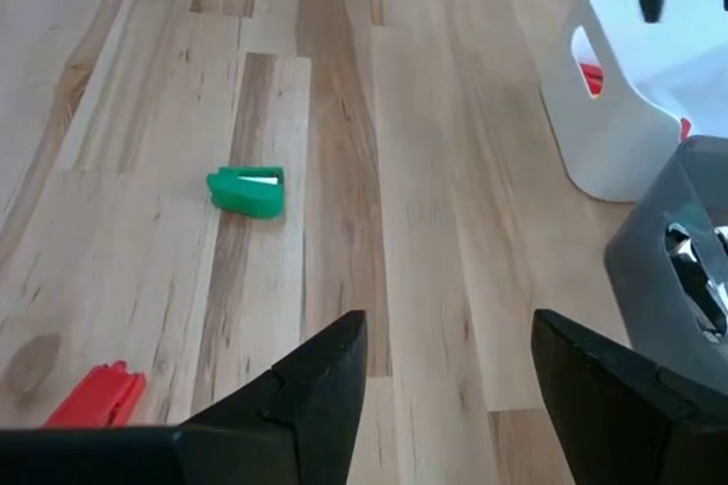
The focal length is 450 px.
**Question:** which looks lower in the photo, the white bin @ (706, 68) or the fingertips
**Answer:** The fingertips are lower in the photo.

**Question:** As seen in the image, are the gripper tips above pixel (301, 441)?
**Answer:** Yes.

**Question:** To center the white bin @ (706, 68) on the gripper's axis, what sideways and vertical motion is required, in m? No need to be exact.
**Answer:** Move the gripper 0.23 metres to the right and 0.07 metres up.

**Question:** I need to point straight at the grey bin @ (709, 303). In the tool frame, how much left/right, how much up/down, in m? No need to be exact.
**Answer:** To center the grey bin @ (709, 303) on the tool axis, the gripper moves 0.12 metres to the right and 0.03 metres down.

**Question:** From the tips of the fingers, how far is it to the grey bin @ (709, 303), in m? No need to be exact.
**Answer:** Around 0.14 metres to the grey bin @ (709, 303).

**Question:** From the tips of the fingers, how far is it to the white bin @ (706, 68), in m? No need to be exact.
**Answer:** Around 0.38 metres to the white bin @ (706, 68).

